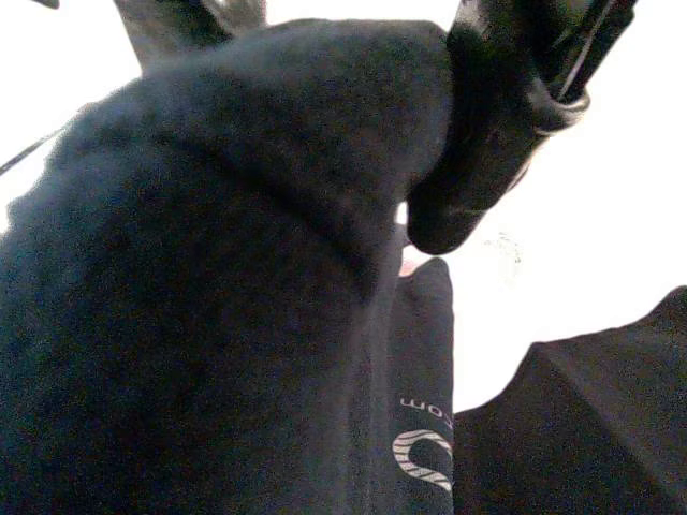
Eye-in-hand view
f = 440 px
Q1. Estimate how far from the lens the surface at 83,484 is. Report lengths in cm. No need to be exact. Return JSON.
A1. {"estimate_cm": 7}

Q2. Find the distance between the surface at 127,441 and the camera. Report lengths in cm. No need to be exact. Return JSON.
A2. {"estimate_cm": 8}

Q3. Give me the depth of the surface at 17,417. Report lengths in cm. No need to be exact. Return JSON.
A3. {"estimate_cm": 6}

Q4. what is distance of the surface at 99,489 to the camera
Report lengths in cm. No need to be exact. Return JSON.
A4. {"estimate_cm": 7}

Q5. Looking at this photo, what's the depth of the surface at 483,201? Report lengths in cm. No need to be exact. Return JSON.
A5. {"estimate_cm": 7}

